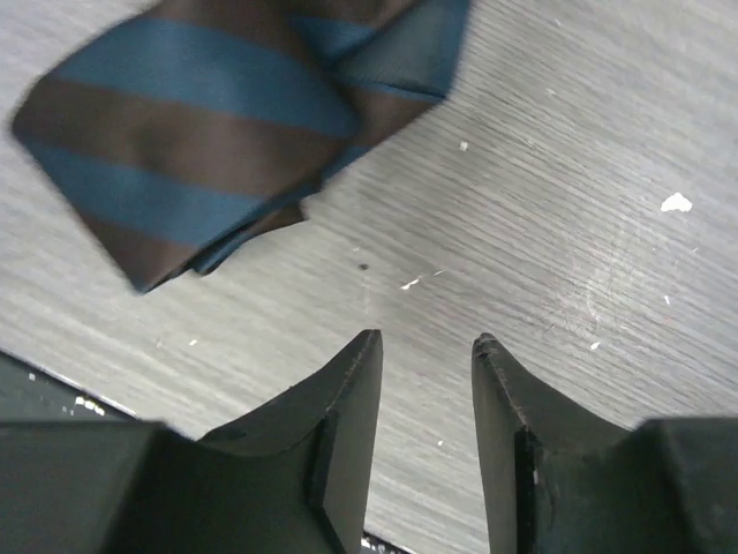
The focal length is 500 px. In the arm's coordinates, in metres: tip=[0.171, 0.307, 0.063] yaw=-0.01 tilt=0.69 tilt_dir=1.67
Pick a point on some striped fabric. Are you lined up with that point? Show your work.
Striped fabric: pixel (189, 126)
Going straight down, the gripper lands at: (437, 302)
Offset right in the image ≈ -0.063 m
Offset up in the image ≈ 0.062 m
Image right, in the arm's axes = (cos(yaw), sin(yaw)) = (cos(-0.01), sin(-0.01)) = (1.000, -0.010)
Image up, in the arm's axes = (-sin(yaw), cos(yaw)) = (0.010, 1.000)
Move = offset right · image right + offset up · image up = -0.063 · (1.000, -0.010) + 0.062 · (0.010, 1.000) = (-0.062, 0.063) m
Target = tip + move = (0.171, 0.307) + (-0.062, 0.063) = (0.109, 0.370) m
Length of the move = √((-0.062)² + 0.063²) = 0.088 m
Lined up (within 0.02 m)? 0.088 ≥ 0.02, so no
